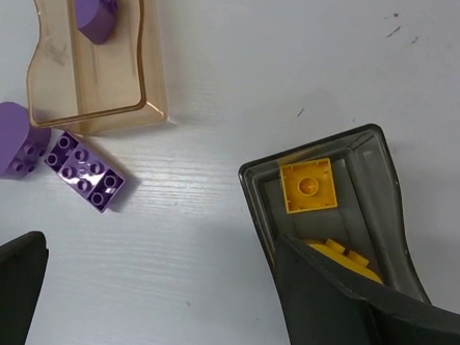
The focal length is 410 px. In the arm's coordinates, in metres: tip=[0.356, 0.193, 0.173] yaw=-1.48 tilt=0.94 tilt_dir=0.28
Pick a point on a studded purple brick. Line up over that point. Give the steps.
Studded purple brick: pixel (72, 159)
Spot straight below the gripper: (222, 226)
Offset right in the image ≈ -0.111 m
Offset up in the image ≈ 0.049 m
Image right, in the arm's axes = (cos(yaw), sin(yaw)) = (cos(-1.48), sin(-1.48)) = (0.091, -0.996)
Image up, in the arm's axes = (-sin(yaw), cos(yaw)) = (0.996, 0.091)
Move = offset right × image right + offset up × image up = -0.111 × (0.091, -0.996) + 0.049 × (0.996, 0.091) = (0.039, 0.115) m
Target = tip + move = (0.356, 0.193) + (0.039, 0.115) = (0.395, 0.308) m
Distance to move = √(0.039² + 0.115²) = 0.121 m
Lined up before the move (within 0.02 m)? 0.121 ≥ 0.02, so no
